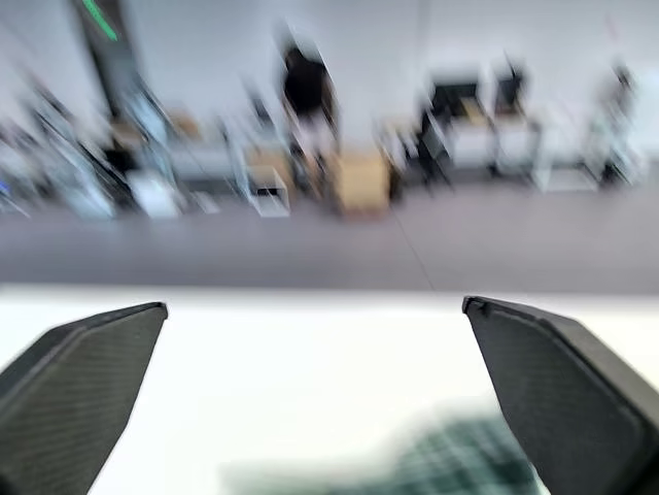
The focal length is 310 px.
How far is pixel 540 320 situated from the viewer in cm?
6.9

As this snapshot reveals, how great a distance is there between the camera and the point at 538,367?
2.62 inches

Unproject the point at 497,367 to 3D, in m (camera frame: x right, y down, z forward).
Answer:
(0.046, 0.026, 0.084)

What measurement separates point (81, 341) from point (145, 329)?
27mm

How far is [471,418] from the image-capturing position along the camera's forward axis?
0.231 m

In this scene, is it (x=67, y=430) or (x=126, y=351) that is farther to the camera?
(x=126, y=351)

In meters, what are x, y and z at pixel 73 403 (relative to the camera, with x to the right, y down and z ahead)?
(-0.049, 0.026, 0.061)

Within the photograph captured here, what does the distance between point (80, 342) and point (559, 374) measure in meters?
0.095

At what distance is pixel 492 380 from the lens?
8.8 cm

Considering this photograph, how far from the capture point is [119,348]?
7.7 cm

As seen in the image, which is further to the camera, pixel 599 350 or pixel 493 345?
pixel 493 345

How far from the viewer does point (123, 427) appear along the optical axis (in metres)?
0.081

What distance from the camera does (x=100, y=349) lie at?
6.9cm

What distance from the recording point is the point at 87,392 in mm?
65
